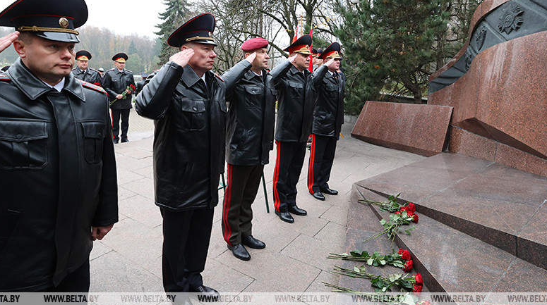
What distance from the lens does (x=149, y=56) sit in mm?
38257

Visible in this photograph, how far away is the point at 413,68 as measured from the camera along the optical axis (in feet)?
27.7

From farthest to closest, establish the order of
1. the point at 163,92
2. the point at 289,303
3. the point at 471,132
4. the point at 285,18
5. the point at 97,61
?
the point at 97,61 → the point at 285,18 → the point at 471,132 → the point at 289,303 → the point at 163,92

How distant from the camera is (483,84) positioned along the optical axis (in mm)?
5578

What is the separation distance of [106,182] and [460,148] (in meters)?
6.88

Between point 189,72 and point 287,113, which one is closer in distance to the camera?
point 189,72

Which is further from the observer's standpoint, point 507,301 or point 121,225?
point 121,225

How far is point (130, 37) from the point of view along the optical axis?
32536 mm

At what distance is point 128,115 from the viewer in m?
9.30

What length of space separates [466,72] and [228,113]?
18.2 feet

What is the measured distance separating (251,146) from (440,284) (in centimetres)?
192

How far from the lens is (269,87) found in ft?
11.4

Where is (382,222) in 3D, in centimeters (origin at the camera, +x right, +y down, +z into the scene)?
(114, 73, 361)

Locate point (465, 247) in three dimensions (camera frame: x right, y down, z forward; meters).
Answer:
(1.68, 0.84, 3.05)

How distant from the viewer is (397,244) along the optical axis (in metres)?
3.48

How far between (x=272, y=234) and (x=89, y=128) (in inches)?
104

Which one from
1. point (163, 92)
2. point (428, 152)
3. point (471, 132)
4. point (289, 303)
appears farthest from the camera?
point (428, 152)

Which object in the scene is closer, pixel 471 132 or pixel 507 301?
pixel 507 301

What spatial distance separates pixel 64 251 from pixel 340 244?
2771 millimetres

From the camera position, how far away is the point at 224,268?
125 inches

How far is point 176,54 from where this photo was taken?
7.02 feet

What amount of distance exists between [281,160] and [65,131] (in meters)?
2.97

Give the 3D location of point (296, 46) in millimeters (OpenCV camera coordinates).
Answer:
(279, -1289, 4103)
